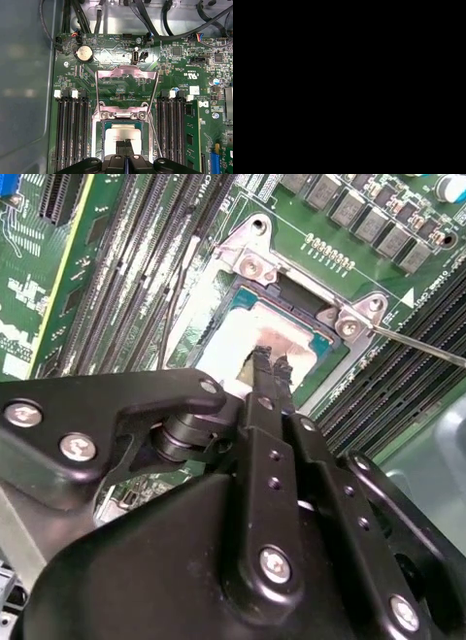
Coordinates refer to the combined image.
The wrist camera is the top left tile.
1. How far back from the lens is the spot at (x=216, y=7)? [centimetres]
22.0
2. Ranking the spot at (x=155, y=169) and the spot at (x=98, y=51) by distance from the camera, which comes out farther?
spot at (x=98, y=51)
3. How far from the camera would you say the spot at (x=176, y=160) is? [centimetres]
17.6
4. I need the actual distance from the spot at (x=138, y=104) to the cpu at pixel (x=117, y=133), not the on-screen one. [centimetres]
4.5
